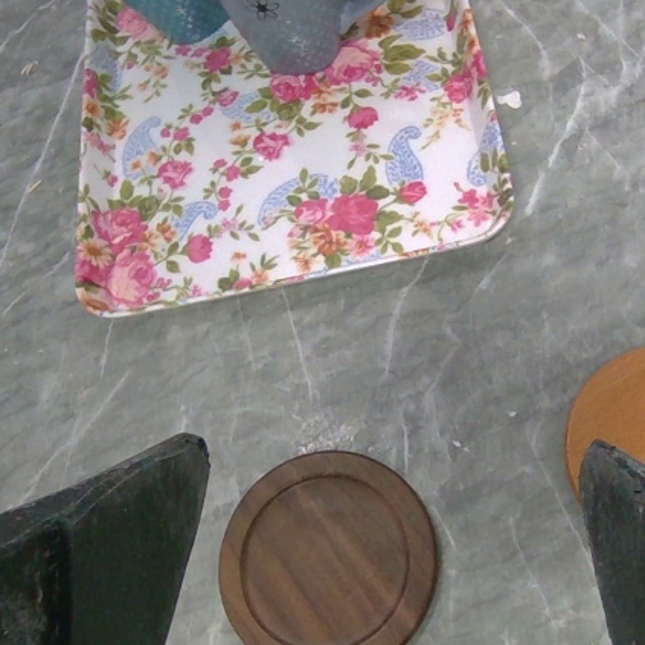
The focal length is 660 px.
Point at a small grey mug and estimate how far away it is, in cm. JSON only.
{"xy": [295, 29], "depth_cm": 32.3}
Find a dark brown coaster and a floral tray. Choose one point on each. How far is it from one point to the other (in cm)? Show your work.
Dark brown coaster: at (330, 563), depth ≈ 26.5 cm
Floral tray: at (267, 179), depth ≈ 33.6 cm
Gap in the image plane ≈ 18.0 cm
Depth gap = 33.6 − 26.5 = 7.1 cm
Total distance = √(gap in the image plane² + depth gap²) = √(18.0² + 7.1²) = 19.3 cm
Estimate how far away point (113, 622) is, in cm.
10.5
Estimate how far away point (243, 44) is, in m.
0.37
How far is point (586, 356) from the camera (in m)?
0.29
